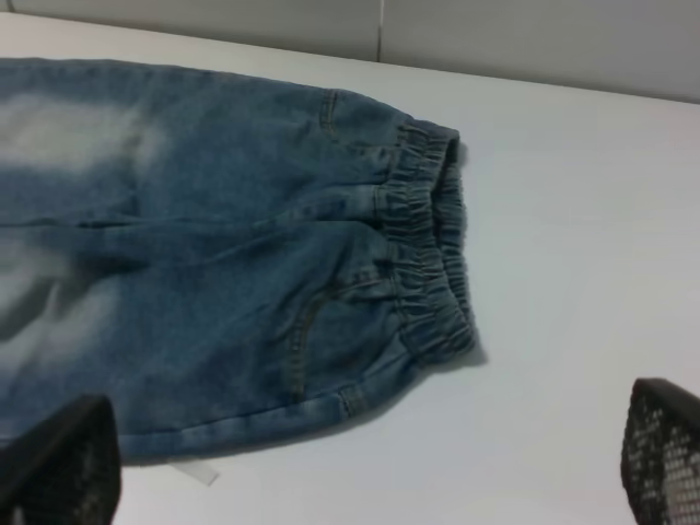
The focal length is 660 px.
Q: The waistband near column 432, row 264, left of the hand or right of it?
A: right
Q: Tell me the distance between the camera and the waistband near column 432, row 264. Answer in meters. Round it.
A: approx. 0.48 m
